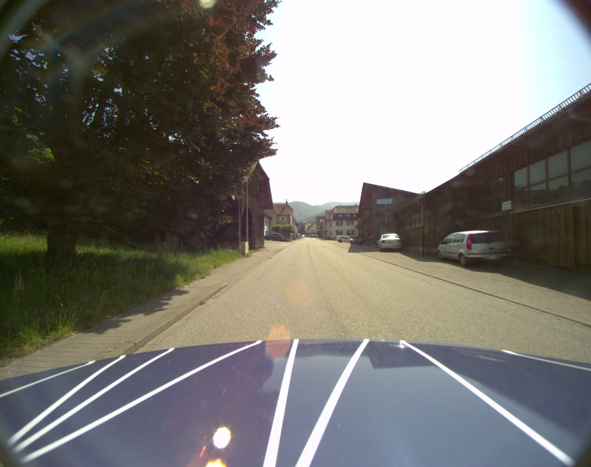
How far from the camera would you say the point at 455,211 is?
13.6 meters

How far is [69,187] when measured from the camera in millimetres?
4358

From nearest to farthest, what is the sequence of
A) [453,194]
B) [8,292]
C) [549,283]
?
[8,292] → [549,283] → [453,194]

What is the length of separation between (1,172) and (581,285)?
16.6 meters

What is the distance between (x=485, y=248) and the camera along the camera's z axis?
8507mm

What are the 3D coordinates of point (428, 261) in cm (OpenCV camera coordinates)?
(769, 151, 1206)

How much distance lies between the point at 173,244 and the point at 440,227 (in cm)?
1867

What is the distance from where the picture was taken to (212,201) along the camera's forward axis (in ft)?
18.4

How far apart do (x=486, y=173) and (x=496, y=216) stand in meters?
2.50

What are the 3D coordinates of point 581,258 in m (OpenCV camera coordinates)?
(9.01, 0.71, 6.55)

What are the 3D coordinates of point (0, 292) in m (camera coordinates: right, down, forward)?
(-5.34, 1.02, 3.74)

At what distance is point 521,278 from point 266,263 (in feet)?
36.2

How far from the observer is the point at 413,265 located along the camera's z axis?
10.9m

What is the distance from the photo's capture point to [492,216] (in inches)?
433

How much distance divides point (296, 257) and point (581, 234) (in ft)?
41.1

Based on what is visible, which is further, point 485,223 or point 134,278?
point 485,223

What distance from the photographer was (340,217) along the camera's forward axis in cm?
6931

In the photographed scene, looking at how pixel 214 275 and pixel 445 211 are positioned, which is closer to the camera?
pixel 214 275

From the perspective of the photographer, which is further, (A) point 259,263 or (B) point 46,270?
(A) point 259,263

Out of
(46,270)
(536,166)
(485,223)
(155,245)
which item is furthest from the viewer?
(155,245)

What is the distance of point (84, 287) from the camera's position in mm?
4500

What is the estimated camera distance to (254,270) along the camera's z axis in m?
10.1

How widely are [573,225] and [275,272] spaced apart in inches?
413
